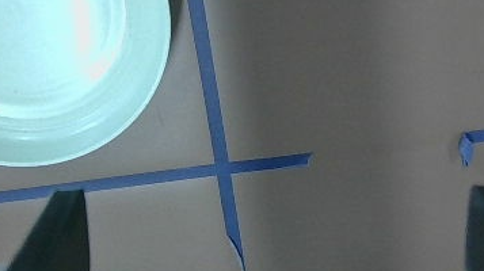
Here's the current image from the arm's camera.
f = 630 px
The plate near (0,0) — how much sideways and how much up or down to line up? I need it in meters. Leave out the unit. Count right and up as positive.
[-0.157, +0.021]
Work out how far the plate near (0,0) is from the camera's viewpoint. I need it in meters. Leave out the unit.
0.387
